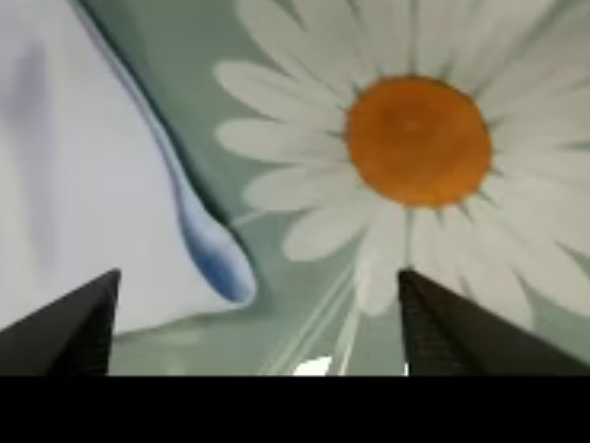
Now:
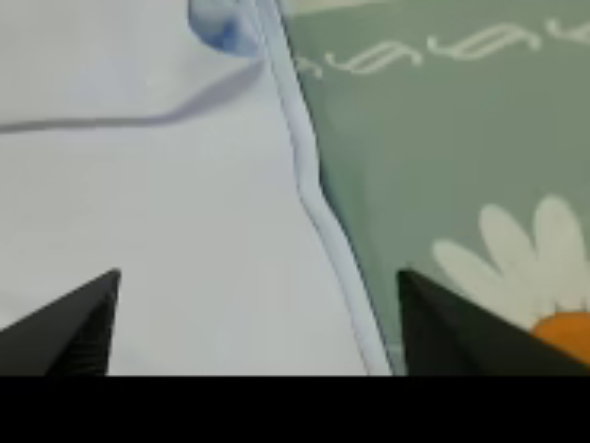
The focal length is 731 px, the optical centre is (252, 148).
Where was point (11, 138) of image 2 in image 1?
out of view
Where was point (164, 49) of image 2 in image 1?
out of view
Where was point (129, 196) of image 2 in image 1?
out of view
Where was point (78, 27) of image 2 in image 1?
out of view
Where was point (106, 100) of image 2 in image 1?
out of view
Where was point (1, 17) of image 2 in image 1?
out of view
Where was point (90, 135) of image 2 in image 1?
out of view
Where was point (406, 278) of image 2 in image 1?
on the gripper
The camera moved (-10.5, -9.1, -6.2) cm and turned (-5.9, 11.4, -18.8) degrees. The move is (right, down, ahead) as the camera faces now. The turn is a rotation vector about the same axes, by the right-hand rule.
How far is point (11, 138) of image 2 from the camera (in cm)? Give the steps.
Match in image 1: out of view, so can't triangulate
Estimated depth ≈ 35.6 cm
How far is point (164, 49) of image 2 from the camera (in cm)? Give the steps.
Match in image 1: out of view, so can't triangulate
Estimated depth ≈ 29.3 cm
